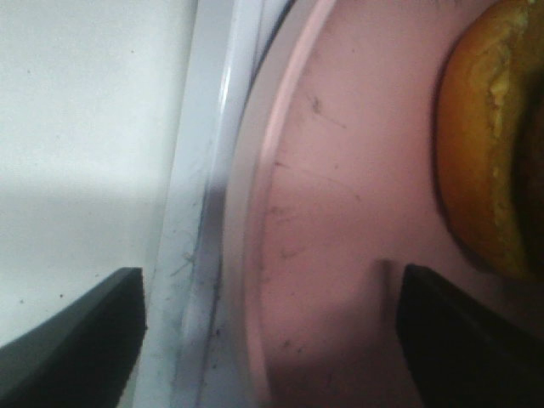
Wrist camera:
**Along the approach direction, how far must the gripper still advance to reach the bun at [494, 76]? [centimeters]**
About 2.9 centimeters.

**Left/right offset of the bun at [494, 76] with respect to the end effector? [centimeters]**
6.7 centimeters right, more or less.

